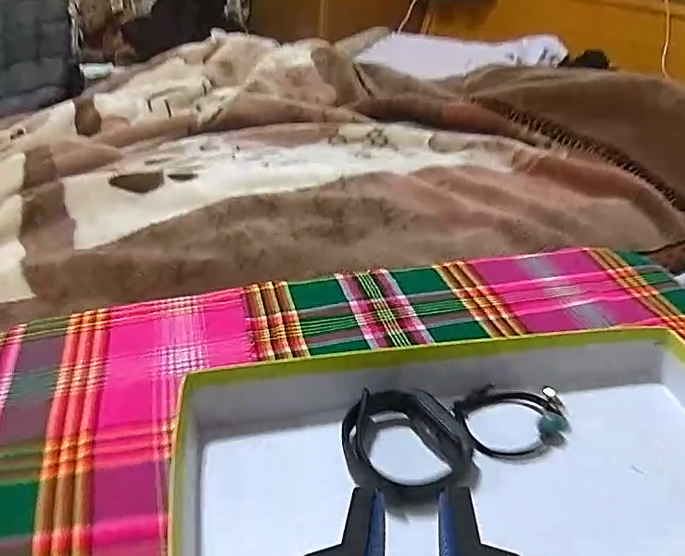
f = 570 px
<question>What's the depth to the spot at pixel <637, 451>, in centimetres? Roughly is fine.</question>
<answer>From where the picture was taken, the spot at pixel <637, 451> is about 26 cm away.</answer>
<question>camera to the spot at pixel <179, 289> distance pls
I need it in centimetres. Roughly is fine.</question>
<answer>Looking through the camera, the spot at pixel <179, 289> is about 54 cm away.</answer>
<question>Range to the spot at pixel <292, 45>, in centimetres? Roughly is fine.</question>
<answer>The spot at pixel <292, 45> lies at roughly 140 cm from the camera.</answer>
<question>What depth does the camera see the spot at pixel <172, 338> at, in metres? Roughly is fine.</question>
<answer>The range from the camera to the spot at pixel <172, 338> is 0.35 m.</answer>
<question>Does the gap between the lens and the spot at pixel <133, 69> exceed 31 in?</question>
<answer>yes</answer>
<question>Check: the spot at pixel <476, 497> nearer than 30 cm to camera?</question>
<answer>yes</answer>
